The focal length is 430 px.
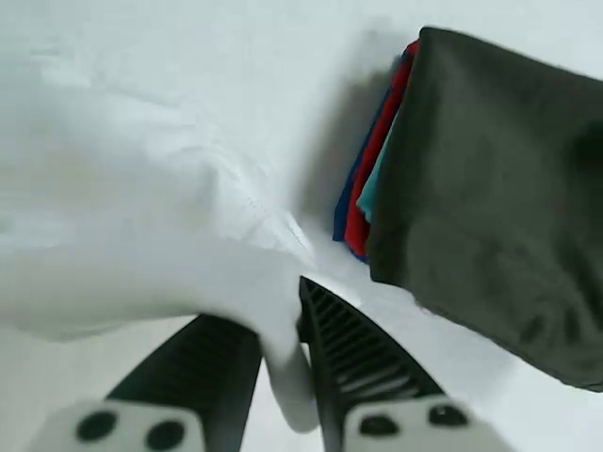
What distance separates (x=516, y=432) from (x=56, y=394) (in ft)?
0.88

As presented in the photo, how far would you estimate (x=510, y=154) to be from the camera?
8.49 inches

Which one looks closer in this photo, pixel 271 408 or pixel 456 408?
pixel 456 408

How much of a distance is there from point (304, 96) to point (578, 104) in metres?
0.15

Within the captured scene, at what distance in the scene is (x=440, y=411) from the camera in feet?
0.25

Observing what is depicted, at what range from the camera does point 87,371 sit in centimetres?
22.5

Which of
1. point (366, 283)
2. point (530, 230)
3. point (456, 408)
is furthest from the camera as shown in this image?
point (366, 283)

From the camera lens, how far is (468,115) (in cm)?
21.3

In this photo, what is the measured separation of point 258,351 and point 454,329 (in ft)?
0.63

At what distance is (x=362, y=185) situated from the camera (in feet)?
0.78

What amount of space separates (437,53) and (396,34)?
7.3 cm

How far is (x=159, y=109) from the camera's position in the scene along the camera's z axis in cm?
24.6

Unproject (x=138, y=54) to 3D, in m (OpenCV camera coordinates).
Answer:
(-0.092, -0.097, 0.250)

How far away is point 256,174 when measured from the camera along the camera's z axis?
25.4 cm

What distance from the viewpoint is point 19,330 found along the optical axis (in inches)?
8.70

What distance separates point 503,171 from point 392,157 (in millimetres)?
56

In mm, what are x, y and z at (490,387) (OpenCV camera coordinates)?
(121, 104, 268)

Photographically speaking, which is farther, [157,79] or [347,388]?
[157,79]

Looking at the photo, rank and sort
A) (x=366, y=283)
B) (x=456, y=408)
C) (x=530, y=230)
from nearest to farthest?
(x=456, y=408) < (x=530, y=230) < (x=366, y=283)

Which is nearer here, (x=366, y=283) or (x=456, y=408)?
(x=456, y=408)

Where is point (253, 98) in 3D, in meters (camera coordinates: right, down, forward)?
(-0.026, -0.074, 0.261)

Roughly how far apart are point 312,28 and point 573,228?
0.19 metres

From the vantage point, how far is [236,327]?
0.11 m
